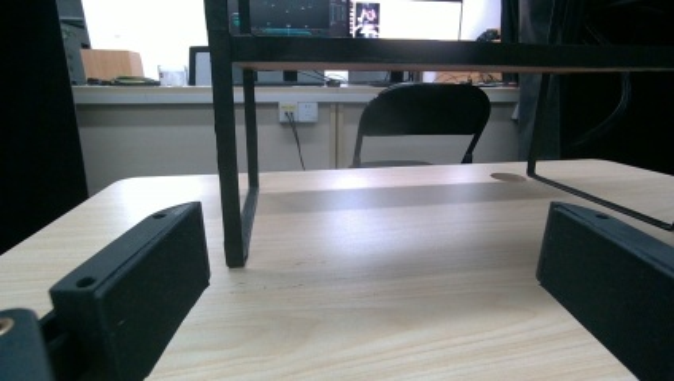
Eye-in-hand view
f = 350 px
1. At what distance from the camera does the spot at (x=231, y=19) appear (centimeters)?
around 165.6 centimetres
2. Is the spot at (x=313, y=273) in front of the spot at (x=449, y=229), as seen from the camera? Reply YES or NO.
YES
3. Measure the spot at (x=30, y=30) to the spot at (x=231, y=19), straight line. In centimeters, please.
around 84.2 centimetres
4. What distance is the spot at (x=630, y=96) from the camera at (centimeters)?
around 124.0 centimetres
